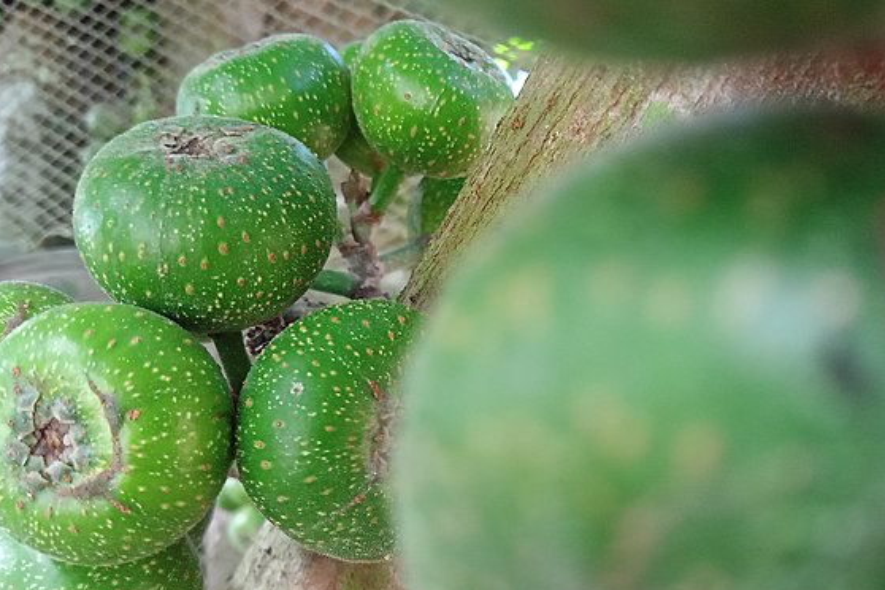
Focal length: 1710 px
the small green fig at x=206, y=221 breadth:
0.042 m
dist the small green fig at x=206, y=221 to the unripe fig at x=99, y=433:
0.037 m
